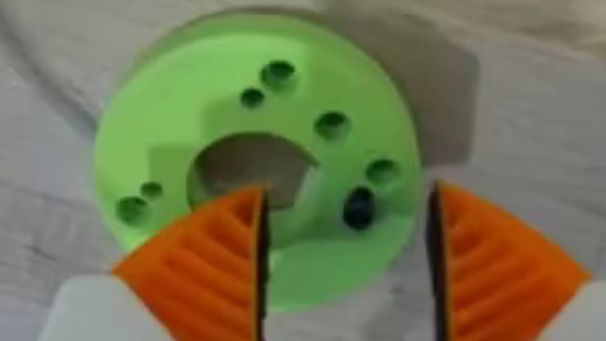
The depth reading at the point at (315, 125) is 19 centimeters.
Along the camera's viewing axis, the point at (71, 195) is 23 centimeters out.
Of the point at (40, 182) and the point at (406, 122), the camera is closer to the point at (406, 122).
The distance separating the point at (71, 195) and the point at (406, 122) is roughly 11 centimeters.
